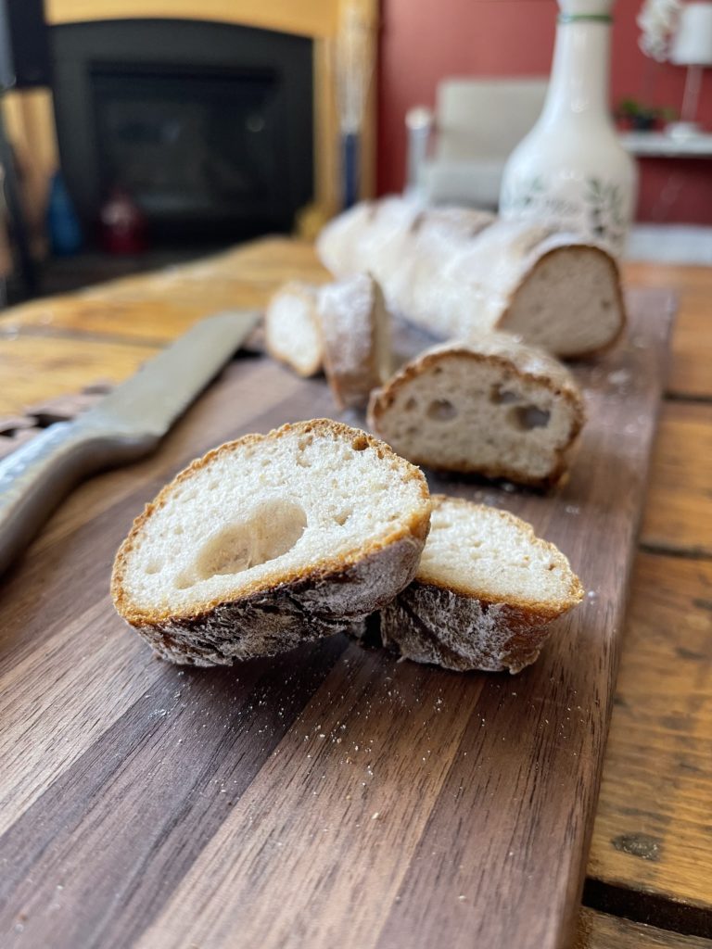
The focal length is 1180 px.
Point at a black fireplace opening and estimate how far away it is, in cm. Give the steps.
Position in the image: (186, 125)
Edges: (53, 83), (311, 163)
Size in pixels = √((311 - 53)² + (163 - 83)²) = 270 px
Physical size ≈ 85.0 cm
Depth = focal length · physical size / size in pixels = 1180 · 85.0 / 270 = 371.5 cm
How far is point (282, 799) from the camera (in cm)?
63.3
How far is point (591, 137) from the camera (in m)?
1.414
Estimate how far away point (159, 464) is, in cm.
98.5
